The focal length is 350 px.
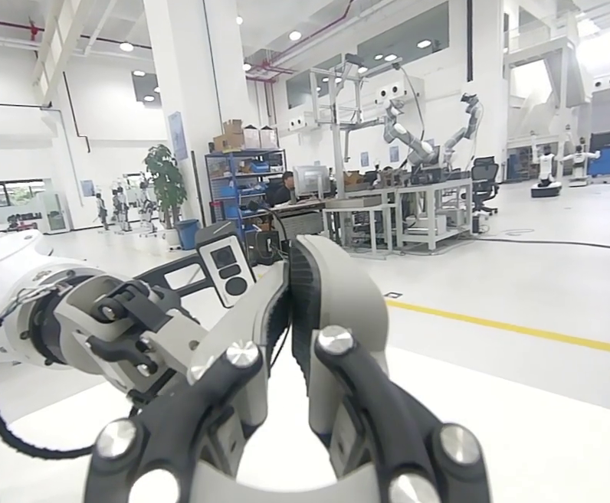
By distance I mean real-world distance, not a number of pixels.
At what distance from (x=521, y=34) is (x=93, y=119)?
8206 millimetres

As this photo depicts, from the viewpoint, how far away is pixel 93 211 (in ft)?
22.415

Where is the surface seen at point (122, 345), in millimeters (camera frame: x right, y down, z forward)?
(-101, 52, 180)

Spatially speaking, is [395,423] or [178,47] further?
[178,47]

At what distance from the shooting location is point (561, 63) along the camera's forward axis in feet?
19.521

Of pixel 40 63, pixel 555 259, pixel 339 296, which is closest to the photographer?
pixel 339 296

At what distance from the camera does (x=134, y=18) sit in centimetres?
610.7

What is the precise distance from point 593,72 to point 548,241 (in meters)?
4.279

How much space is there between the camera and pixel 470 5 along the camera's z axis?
6045mm

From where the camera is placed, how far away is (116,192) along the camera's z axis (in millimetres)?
6592

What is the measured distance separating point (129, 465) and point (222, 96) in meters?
4.837

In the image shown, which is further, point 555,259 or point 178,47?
point 178,47

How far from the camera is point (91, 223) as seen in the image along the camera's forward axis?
6.845 meters

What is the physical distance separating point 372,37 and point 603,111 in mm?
4298

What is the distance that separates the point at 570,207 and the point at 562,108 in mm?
1816

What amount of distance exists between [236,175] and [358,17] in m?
4.835

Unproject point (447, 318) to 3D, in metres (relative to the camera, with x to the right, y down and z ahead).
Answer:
(0.941, 0.452, 2.322)

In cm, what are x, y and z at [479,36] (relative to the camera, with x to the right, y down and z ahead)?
(292.5, -363.3, 604.4)

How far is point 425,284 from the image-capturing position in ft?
9.852

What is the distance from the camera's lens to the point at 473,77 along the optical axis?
6.183m

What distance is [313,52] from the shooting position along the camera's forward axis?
7.252 metres

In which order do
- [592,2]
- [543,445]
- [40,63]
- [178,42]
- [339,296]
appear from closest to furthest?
[339,296] → [543,445] → [178,42] → [592,2] → [40,63]

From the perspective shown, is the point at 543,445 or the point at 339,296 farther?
the point at 543,445
